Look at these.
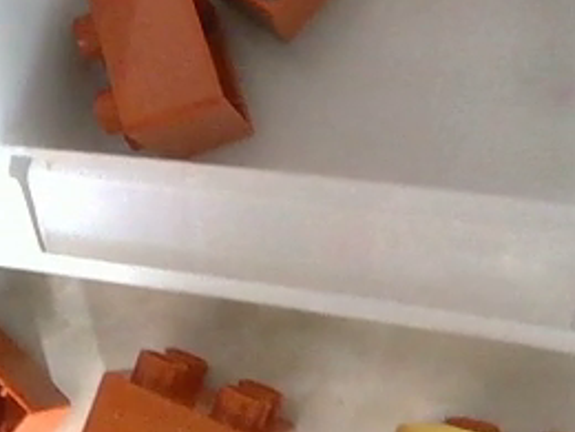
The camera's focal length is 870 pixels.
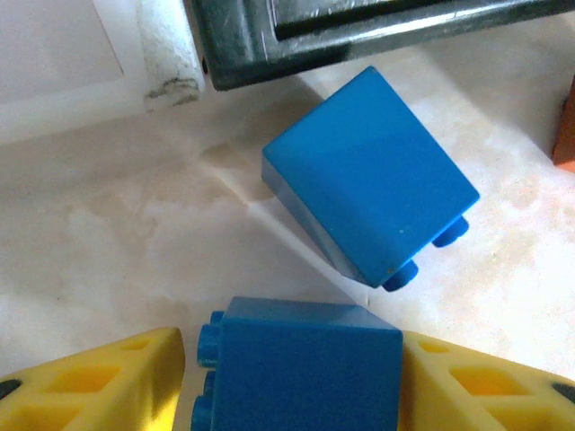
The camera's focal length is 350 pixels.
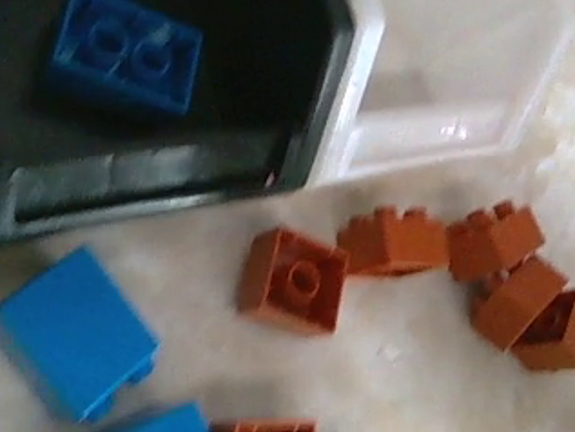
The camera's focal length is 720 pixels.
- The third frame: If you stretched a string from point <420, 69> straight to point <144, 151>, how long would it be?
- approx 0.180 meters
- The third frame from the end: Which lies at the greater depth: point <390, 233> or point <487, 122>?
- Point <487, 122> is the more distant one.
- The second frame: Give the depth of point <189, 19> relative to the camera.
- It's about 0.067 meters away.
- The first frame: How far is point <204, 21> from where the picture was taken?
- It's roughly 0.162 meters from the lens.
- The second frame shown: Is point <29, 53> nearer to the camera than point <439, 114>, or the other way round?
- Point <29, 53> is closer to the camera.
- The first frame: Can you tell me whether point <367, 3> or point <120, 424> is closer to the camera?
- It's point <120, 424>.
